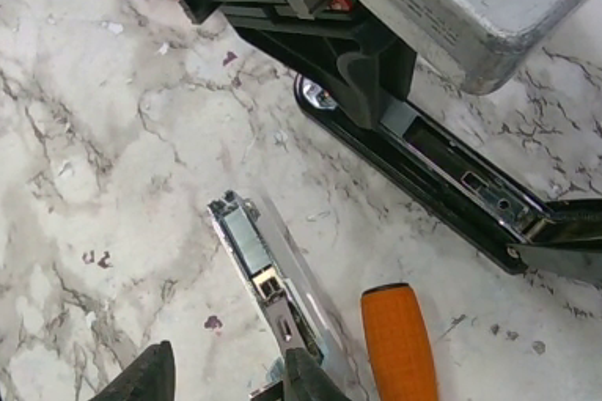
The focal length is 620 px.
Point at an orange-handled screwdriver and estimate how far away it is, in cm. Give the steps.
Position in the image: (400, 353)
Endpoints: (374, 376), (433, 365)
Span in the image = sqrt((433 - 374)^2 + (376 - 365)^2) = 60 px
Real span: about 2.5 cm
Distance from the camera = focal length * real span / span in the image = 620 * 2.5 / 60 = 25.8 cm
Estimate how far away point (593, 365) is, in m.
0.258
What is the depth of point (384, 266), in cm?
29.8
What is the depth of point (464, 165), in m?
0.268
